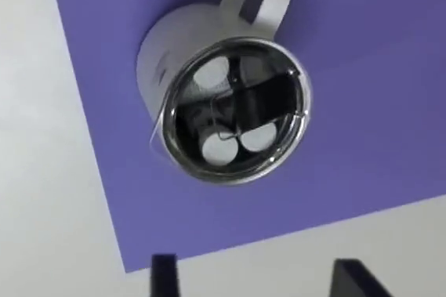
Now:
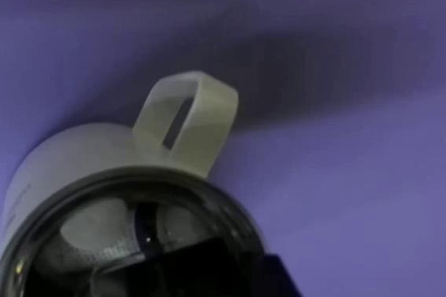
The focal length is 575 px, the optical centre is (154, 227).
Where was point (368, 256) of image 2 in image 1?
[380, 86]
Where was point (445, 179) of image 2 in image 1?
[439, 26]
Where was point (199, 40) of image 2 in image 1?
out of view
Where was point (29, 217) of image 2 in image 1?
[179, 69]
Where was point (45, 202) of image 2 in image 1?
[187, 60]
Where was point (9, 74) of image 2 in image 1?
out of view
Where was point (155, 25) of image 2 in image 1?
out of view
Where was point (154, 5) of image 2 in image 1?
out of view
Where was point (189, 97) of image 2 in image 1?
out of view
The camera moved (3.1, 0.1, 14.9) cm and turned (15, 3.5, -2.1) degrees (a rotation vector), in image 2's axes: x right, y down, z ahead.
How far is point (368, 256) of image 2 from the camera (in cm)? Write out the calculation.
Match in image 1: (380, 86)
Lens distortion: small
With the camera's turn undone = (380, 86) rotated by (-15, -3.5, 2.1) degrees = (337, 248)
Disparity in x = 337 - 368 = -31 px
Pixels from centre = 337 - 154 = 183 px
Depth = (focal length * move right - pixels from centre * move ahead) / disparity = (575 * 3.1 - 183 * 14.9) / (-31) = (1782.5 - 2726.7) / (-31) = -944.2 / (-31) = 30.5 cm
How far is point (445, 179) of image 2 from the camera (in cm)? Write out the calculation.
Match in image 1: (439, 26)
Lens distortion: small
With the camera's turn undone = (439, 26) rotated by (-15, -3.5, 2.1) degrees = (387, 196)
Disparity in x = 387 - 445 = -58 px
Pixels from centre = 387 - 154 = 233 px
Depth = (focal length * move right - pixels from centre * move ahead) / disparity = (575 * 3.1 - 233 * 14.9) / (-58) = (1782.5 - 3471.7) / (-58) = -1689.2 / (-58) = 29.1 cm
